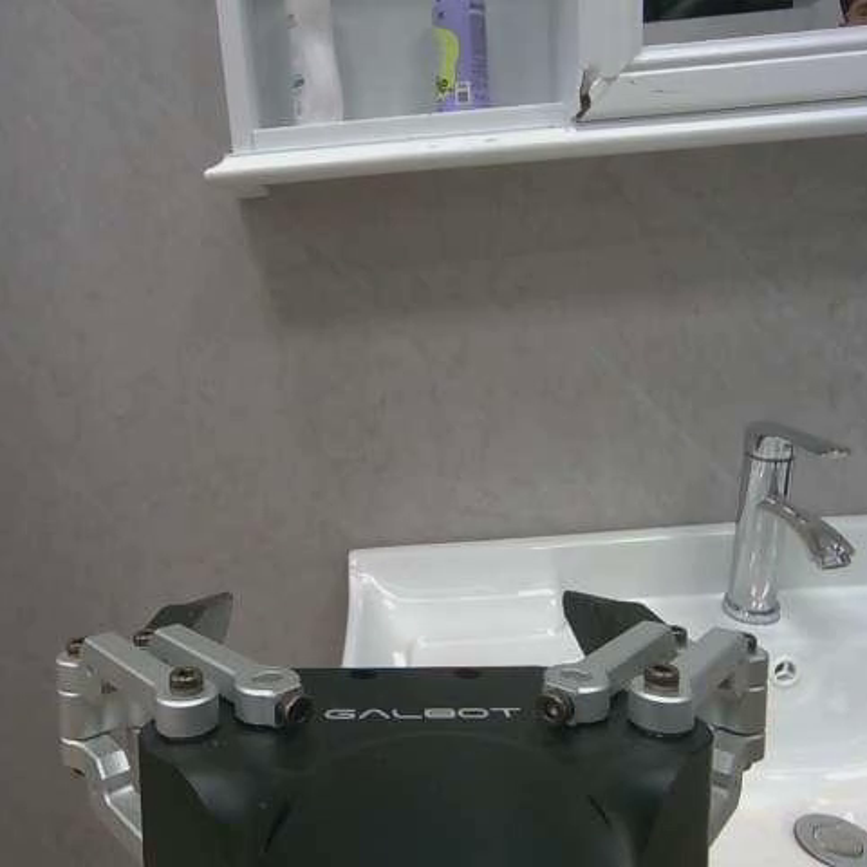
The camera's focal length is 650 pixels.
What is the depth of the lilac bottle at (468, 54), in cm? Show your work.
True size ~ 4.0 cm
Opposite edges: (438, 56), (487, 54)
Size in the image = sqrt((487 - 438)**2 + (56 - 54)**2) = 49 px
Depth = focal length * true size / size in the image = 650 * 4.0 / 49 = 53.1 cm
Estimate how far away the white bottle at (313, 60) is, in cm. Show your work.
True size ~ 3.6 cm
Opposite edges: (291, 62), (335, 59)
Size in the image = sqrt((335 - 291)**2 + (62 - 59)**2) = 44 px
Depth = focal length * true size / size in the image = 650 * 3.6 / 44 = 53.2 cm
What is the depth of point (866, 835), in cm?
53.5
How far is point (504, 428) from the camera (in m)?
0.659
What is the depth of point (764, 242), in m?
0.606
